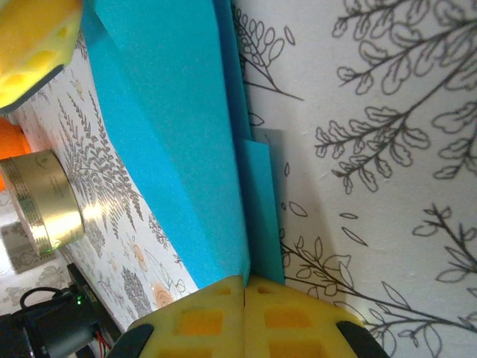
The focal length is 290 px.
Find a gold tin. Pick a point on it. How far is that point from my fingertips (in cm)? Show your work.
Where the fingertips would meet: at (244, 289), depth: about 9.3 cm
Gold tin: at (37, 183), depth: about 25.3 cm
Forward = object depth - fingertip depth = 25.3 - 9.3 = 16.0 cm
Right of the fingertips: about -18.0 cm
Down from the fingertips: about -3.2 cm
Distance = sqrt(forward^2 + right^2 + down^2) = sqrt(16.0^2 + (-18.0)^2 + (-3.2)^2) = 24.3 cm
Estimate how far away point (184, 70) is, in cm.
7.2
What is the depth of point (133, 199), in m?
0.15
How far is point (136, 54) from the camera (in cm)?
8.1
